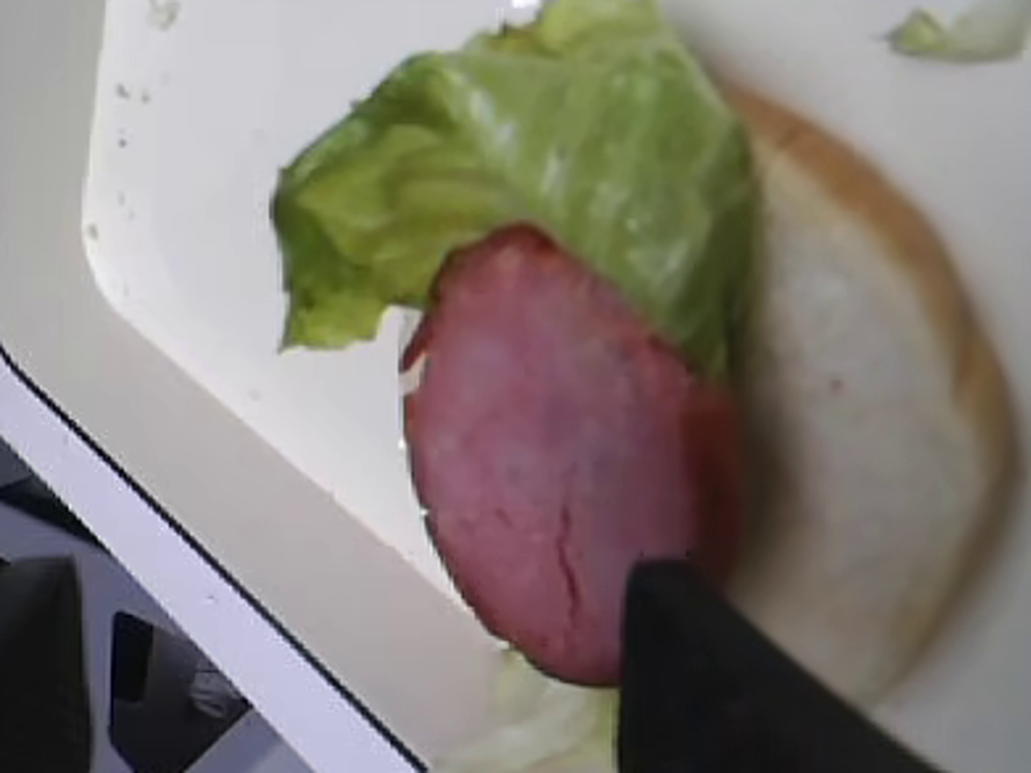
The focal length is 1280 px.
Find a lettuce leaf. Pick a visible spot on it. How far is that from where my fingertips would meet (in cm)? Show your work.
Where the fingertips would meet: at (353, 661), depth ≈ 11.9 cm
Lettuce leaf: at (573, 122), depth ≈ 14.7 cm
Forward = object depth - fingertip depth = 14.7 - 11.9 = 2.8 cm
Right of the fingertips ≈ 2.5 cm
Down from the fingertips ≈ -5.4 cm
Distance = sqrt(forward^2 + right^2 + down^2) = sqrt(2.8^2 + 2.5^2 + (-5.4)^2) = 6.6 cm
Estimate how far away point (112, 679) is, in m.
0.48
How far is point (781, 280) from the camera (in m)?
0.15
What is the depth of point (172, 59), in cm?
25.1
